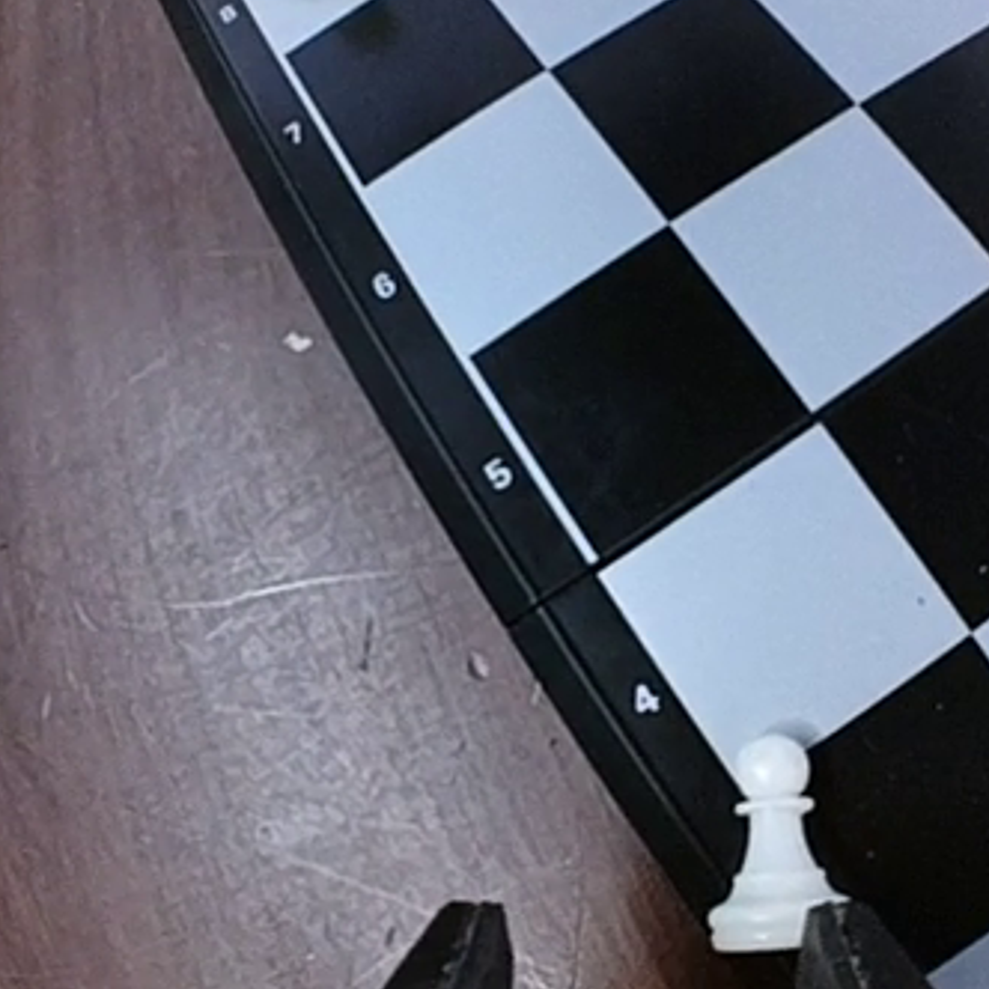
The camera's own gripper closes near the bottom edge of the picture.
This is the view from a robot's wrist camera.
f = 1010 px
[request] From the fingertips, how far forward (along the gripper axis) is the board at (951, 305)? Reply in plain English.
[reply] The forward offset of the board at (951, 305) from the gripper's fingertips along the gripper's axis is 2.2 inches.
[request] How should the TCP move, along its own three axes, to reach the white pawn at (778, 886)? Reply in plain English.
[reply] The move that takes the tool tip to the white pawn at (778, 886), in its own frame, is 0.5 inches to the right, 0.0 inches up and 0.3 inches forward.
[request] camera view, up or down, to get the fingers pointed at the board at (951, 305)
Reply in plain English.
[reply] To face the board at (951, 305) head-on, the arm should shift in its camera frame up.
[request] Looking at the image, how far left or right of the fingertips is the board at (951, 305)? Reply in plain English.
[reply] To be in line with the board at (951, 305), the fingertips should slide 1.5 inches to the right.
